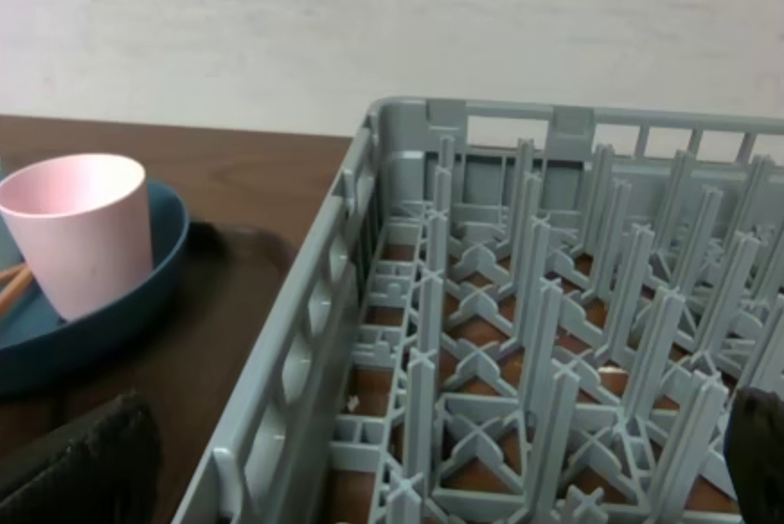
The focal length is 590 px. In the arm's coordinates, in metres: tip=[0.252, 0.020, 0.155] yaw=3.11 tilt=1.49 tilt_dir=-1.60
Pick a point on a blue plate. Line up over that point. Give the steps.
Blue plate: at (36, 346)
Where the gripper would land: below the image
Error right in the image ≈ -0.190 m
Error up in the image ≈ 0.148 m
Image right, in the arm's axes = (cos(yaw), sin(yaw)) = (cos(3.11), sin(3.11)) = (-1.000, 0.032)
Image up, in the arm's axes = (-sin(yaw), cos(yaw)) = (-0.032, -1.000)
Move = error right × image right + error up × image up = -0.190 × (-1.000, 0.032) + 0.148 × (-0.032, -1.000) = (0.185, -0.154) m
Goal = tip + move = (0.252, 0.020) + (0.185, -0.154) = (0.437, -0.134) m
Length of the move = √(0.185² + (-0.154)²) = 0.241 m
Lined up before moving (within 0.02 m)? 0.241 ≥ 0.02, so no
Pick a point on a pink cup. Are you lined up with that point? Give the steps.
Pink cup: at (65, 191)
Where the gripper would land: below the image
Error right in the image ≈ -0.218 m
Error up in the image ≈ 0.244 m
Image right, in the arm's axes = (cos(yaw), sin(yaw)) = (cos(3.11), sin(3.11)) = (-1.000, 0.032)
Image up, in the arm's axes = (-sin(yaw), cos(yaw)) = (-0.032, -1.000)
Move = error right × image right + error up × image up = -0.218 × (-1.000, 0.032) + 0.244 × (-0.032, -1.000) = (0.210, -0.251) m
Goal = tip + move = (0.252, 0.020) + (0.210, -0.251) = (0.462, -0.231) m
Length of the move = √(0.210² + (-0.251)²) = 0.327 m
Lined up (within 0.02 m)? 0.327 ≥ 0.02, so no
